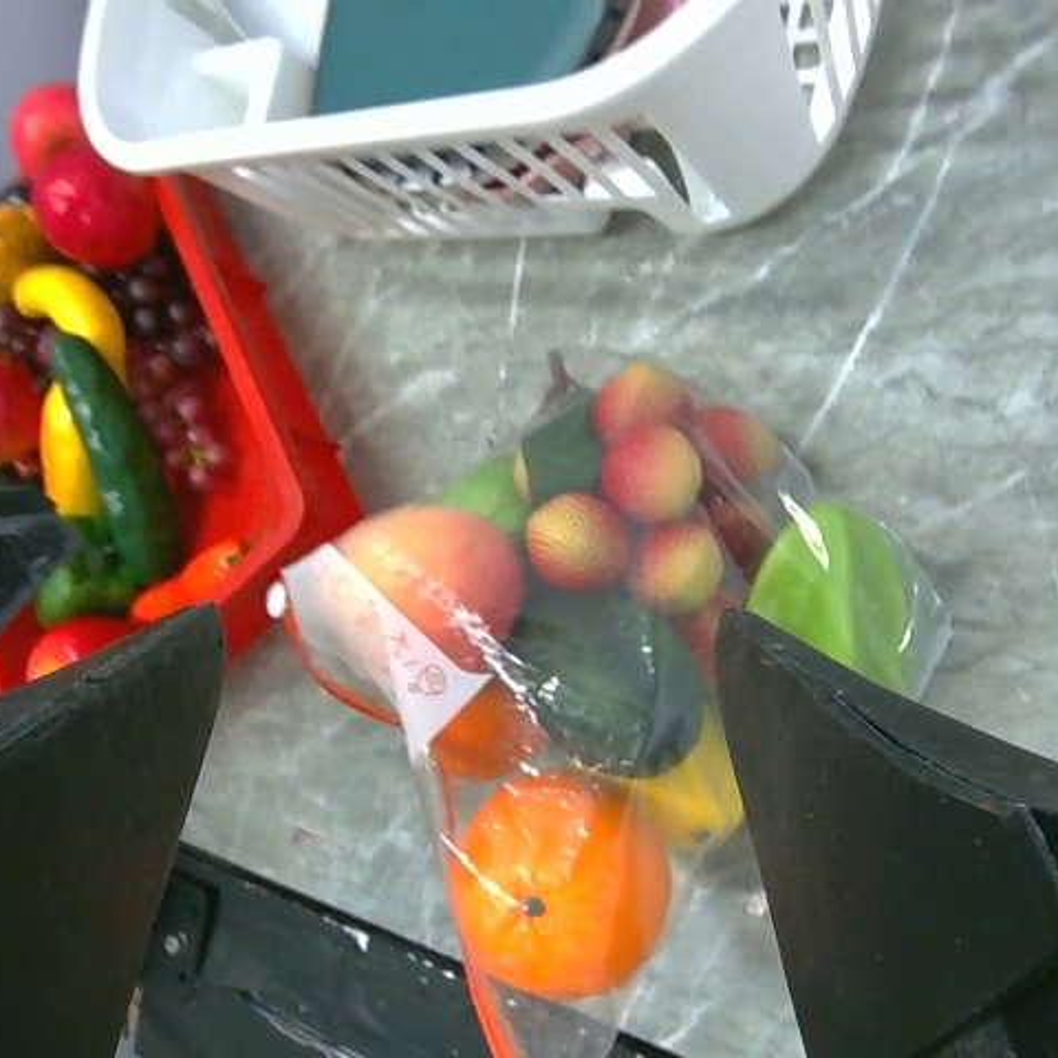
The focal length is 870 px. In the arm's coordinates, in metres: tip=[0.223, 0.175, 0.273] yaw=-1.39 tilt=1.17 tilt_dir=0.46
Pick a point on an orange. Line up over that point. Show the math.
Orange: at (563, 882)
Spot straight below the gripper: (832, 676)
Gap right in the picture ≈ -0.059 m
Gap up in the picture ≈ -0.068 m
Picture right, in the arm's axes = (cos(yaw), sin(yaw)) = (cos(-1.39), sin(-1.39)) = (0.180, -0.984)
Picture up, in the arm's axes = (-sin(yaw), cos(yaw)) = (0.984, 0.180)
Move = gap right × picture right + gap up × picture up = -0.059 × (0.180, -0.984) + (-0.068) × (0.984, 0.180) = (-0.078, 0.046) m
Target = tip + move = (0.223, 0.175) + (-0.078, 0.046) = (0.145, 0.221) m
Length of the move = √((-0.078)² + 0.046²) = 0.091 m
Lined up to begin with (within 0.02 m)? 0.091 ≥ 0.02, so no
